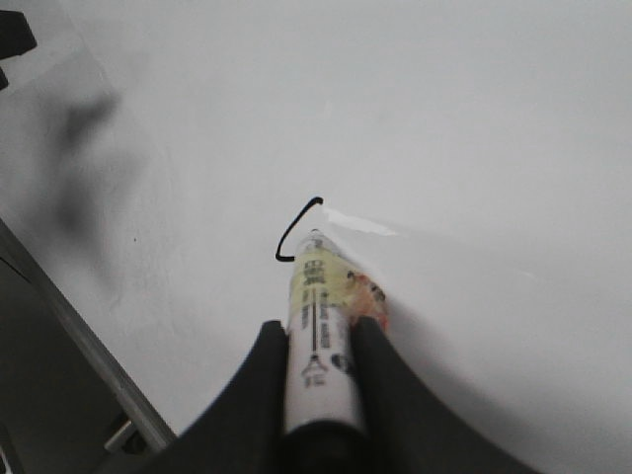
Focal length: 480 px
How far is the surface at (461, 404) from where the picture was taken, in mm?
167 mm
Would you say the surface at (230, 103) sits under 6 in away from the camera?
No
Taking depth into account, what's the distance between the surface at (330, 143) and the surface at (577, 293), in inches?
4.6 in
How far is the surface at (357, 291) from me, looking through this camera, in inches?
5.3 in
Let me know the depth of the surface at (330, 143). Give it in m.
0.216 m
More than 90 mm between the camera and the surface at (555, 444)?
Yes
